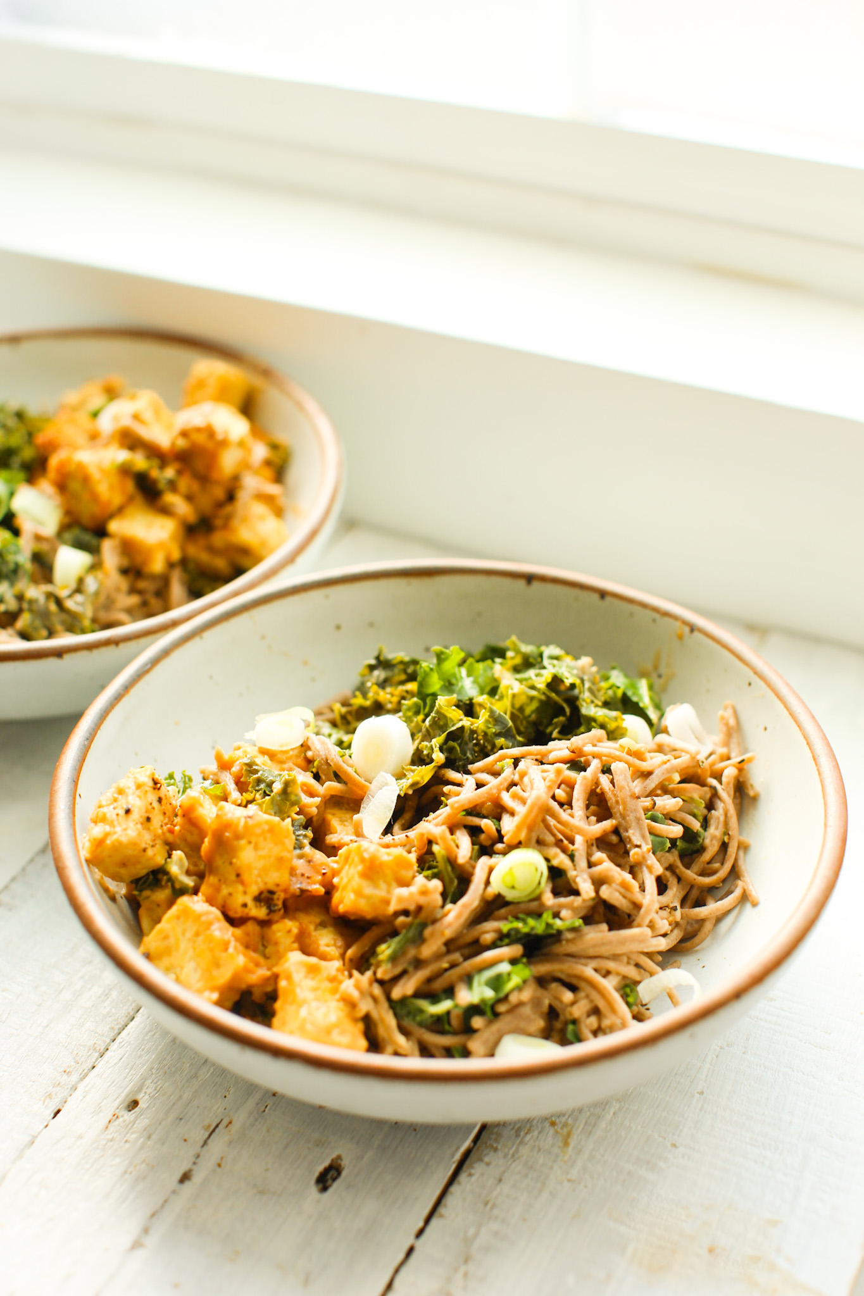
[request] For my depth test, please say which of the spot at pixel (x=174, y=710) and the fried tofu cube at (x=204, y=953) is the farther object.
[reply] the spot at pixel (x=174, y=710)
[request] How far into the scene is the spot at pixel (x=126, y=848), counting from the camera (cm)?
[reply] ~35.4 cm
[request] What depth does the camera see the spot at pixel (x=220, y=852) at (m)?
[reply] ~0.347 m
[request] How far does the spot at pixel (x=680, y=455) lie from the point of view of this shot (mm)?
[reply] ~494 mm
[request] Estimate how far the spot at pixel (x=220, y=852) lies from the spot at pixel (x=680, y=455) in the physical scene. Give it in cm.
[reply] ~22.8 cm
